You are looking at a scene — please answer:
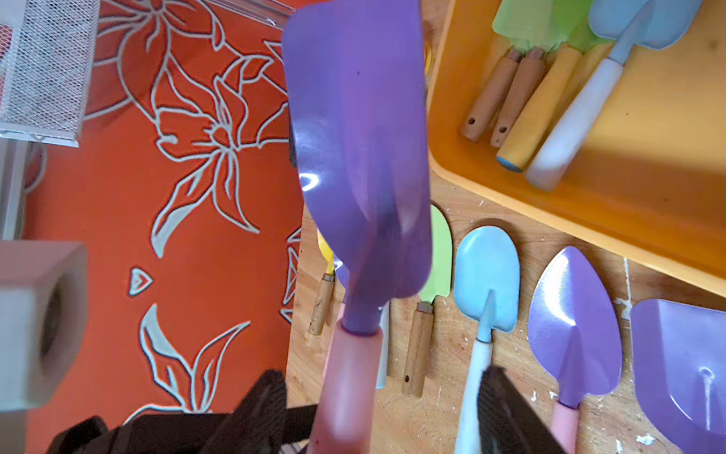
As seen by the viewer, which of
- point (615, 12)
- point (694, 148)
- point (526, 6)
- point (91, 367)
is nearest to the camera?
point (694, 148)

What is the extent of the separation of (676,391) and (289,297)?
647mm

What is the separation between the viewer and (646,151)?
24.5 centimetres

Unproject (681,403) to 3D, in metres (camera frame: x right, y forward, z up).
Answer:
(0.202, 0.230, -0.103)

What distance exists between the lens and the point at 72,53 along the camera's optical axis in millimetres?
506

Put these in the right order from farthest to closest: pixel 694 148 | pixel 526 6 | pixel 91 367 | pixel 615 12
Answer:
1. pixel 91 367
2. pixel 526 6
3. pixel 615 12
4. pixel 694 148

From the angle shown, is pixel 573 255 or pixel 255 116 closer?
pixel 573 255

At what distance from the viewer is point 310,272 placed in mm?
679

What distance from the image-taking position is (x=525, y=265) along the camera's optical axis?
0.327 meters

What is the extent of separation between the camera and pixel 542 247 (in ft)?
1.028

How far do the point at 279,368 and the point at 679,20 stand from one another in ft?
2.569

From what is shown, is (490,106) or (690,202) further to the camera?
(490,106)

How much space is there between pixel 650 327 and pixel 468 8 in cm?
28.6

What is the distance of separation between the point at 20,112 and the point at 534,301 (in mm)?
658

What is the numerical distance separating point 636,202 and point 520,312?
0.130 m

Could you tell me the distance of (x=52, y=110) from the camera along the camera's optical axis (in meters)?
0.507

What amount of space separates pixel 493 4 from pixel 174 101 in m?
0.544

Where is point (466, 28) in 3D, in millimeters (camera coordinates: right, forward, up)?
(102, 330, 182)

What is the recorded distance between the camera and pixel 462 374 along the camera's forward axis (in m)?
0.382

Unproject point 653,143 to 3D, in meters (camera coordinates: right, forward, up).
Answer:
(0.208, 0.242, 0.056)

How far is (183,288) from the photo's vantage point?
0.667 metres

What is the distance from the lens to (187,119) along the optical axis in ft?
2.100
